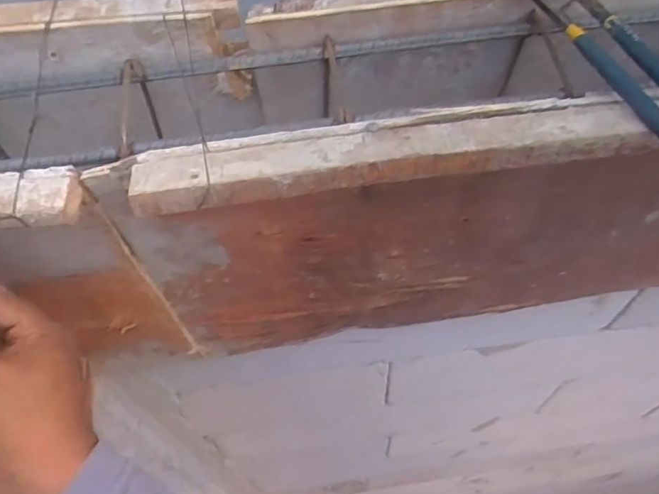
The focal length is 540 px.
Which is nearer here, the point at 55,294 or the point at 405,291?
the point at 55,294

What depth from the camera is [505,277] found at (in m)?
0.528

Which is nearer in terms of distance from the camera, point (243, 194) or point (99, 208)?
point (243, 194)

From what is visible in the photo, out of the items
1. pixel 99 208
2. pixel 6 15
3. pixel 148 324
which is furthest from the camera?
pixel 148 324

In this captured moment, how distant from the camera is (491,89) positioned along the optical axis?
1.580 feet

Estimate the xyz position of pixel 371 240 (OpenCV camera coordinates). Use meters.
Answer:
(0.034, -0.006, 0.444)

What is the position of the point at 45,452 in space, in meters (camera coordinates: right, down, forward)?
(-0.155, 0.112, 0.307)

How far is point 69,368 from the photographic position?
0.333 m

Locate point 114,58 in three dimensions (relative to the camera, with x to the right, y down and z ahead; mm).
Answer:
(-162, -143, 408)

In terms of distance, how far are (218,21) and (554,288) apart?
42.5 centimetres

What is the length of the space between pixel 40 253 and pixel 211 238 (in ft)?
0.392

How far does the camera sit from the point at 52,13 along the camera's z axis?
392 millimetres

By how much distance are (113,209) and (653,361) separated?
0.959 metres

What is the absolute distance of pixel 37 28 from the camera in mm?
385

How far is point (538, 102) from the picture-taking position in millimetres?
344

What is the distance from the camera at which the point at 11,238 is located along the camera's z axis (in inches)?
14.99

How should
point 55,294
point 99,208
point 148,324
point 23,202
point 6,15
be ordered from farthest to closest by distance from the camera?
point 148,324 > point 55,294 > point 6,15 > point 99,208 > point 23,202

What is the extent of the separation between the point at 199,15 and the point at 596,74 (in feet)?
0.909

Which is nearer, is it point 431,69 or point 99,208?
point 99,208

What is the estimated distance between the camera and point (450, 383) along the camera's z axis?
0.957 metres

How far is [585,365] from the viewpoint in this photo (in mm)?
950

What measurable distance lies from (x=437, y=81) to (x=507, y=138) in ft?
0.531

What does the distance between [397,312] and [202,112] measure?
0.277 meters
